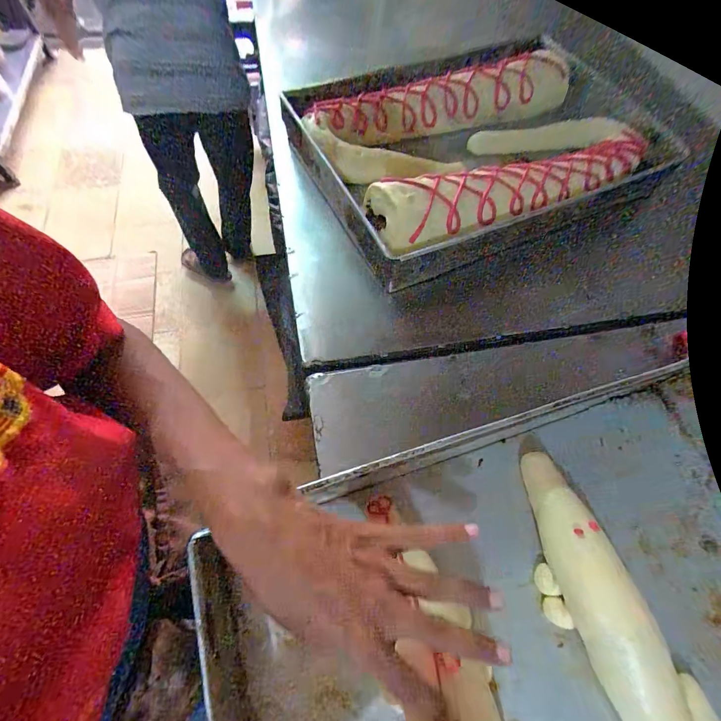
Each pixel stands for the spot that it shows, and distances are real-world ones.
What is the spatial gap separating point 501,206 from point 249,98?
1288 millimetres

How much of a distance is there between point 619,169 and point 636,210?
0.111 m

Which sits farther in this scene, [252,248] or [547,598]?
[252,248]

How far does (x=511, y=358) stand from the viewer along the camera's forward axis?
1.457 ft

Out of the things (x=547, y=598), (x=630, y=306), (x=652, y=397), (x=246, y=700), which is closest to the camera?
(x=246, y=700)

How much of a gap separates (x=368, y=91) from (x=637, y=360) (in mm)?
551

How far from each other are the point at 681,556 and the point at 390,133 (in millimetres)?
667

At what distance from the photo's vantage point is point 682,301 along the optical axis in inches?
19.47

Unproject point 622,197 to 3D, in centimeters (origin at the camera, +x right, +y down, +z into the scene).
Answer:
(34.1, -21.2, 49.3)

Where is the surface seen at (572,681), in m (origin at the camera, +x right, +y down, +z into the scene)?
(0.174, 0.263, 0.310)

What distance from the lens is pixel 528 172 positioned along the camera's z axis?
520 millimetres

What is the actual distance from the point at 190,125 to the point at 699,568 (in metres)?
1.542

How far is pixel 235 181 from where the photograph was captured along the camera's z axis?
145.6 cm

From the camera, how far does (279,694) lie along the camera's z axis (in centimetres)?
30.1

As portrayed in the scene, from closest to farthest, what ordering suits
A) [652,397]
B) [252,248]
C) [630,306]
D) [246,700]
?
1. [246,700]
2. [652,397]
3. [630,306]
4. [252,248]

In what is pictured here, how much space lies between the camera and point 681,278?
0.498 metres

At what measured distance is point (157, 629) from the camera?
298 mm

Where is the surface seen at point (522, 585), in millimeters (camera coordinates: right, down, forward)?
(148, 205, 345)

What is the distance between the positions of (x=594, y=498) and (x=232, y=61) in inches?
55.17

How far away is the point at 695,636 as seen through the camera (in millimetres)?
336

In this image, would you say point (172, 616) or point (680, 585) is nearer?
point (172, 616)

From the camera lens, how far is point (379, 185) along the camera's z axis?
0.488 meters

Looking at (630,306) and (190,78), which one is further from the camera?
(190,78)
